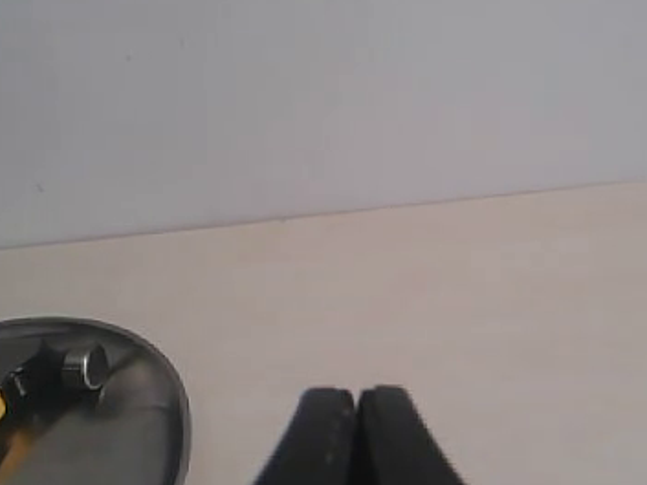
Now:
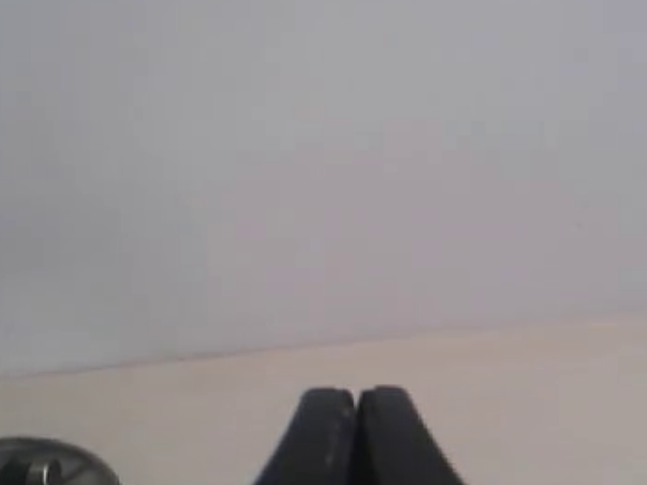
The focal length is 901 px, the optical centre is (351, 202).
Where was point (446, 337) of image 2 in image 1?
[581, 185]
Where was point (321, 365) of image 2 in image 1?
[421, 222]
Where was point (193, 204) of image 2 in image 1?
[251, 18]
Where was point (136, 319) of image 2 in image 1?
[187, 170]
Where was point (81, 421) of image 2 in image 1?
[128, 295]
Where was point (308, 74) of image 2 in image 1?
out of view
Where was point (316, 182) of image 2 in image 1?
out of view
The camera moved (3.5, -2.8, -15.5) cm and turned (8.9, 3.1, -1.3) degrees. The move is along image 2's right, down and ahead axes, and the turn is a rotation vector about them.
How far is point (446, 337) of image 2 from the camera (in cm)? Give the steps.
In image 1: (581, 185)
Lens distortion: small
Without the rotation = (581, 185) rotated by (-8.9, -3.1, 1.3) degrees = (530, 330)
Disparity in x = 530 − 446 = 84 px
Pixels from centre = 530 − 351 = 179 px
Depth = (focal length × move right − pixels from centre × move ahead) ÷ disparity = (901 × 3.5 − 179 × (-15.5)) ÷ 84 = (3153.5 − (-2774.5)) ÷ 84 = 5928 ÷ 84 = 70.6 cm
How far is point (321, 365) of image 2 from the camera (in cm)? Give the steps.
In image 1: (421, 222)
Lens distortion: small
Without the rotation = (421, 222) rotated by (-8.9, -3.1, 1.3) degrees = (371, 364)
Disparity in x = 371 − 321 = 50 px
Pixels from centre = 371 − 351 = 20 px
Depth = (focal length × move right − pixels from centre × move ahead) ÷ disparity = (901 × 3.5 − 20 × (-15.5)) ÷ 50 = (3153.5 − (-310)) ÷ 50 = 3463.5 ÷ 50 = 69.3 cm
